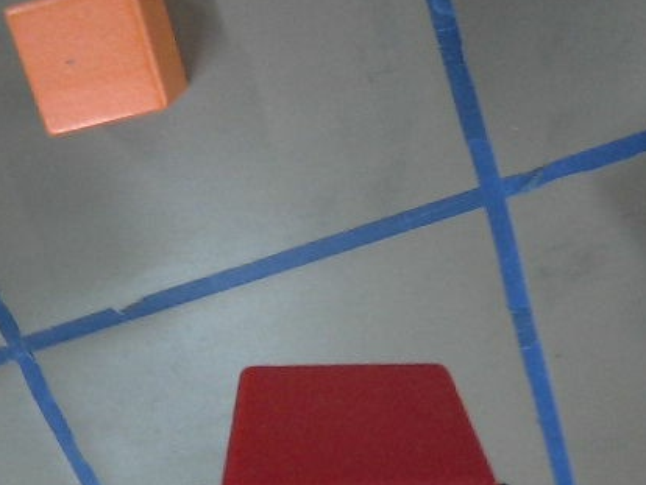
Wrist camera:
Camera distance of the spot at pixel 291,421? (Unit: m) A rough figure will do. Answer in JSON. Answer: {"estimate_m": 0.14}
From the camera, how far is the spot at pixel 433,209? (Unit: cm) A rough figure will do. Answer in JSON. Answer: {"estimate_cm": 34}
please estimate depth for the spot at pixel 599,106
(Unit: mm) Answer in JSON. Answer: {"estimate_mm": 325}
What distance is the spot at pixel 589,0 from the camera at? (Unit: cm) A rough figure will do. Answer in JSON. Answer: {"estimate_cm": 31}
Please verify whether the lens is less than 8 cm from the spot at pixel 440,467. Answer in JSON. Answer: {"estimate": false}
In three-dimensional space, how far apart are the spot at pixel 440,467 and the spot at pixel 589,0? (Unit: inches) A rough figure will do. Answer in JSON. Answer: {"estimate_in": 10}
